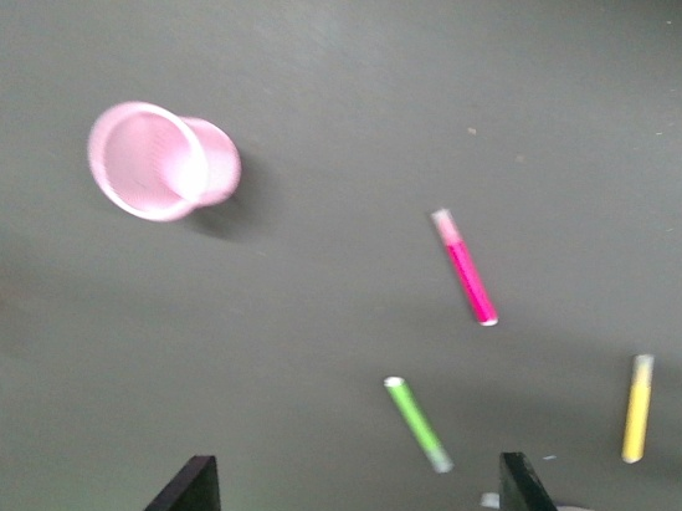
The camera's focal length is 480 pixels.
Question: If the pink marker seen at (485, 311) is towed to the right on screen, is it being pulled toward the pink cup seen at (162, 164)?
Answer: no

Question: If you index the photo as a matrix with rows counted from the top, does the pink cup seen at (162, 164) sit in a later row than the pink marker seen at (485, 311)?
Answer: no

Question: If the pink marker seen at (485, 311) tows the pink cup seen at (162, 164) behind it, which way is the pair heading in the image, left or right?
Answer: right

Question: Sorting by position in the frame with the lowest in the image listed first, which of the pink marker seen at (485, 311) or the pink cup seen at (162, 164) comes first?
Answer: the pink marker

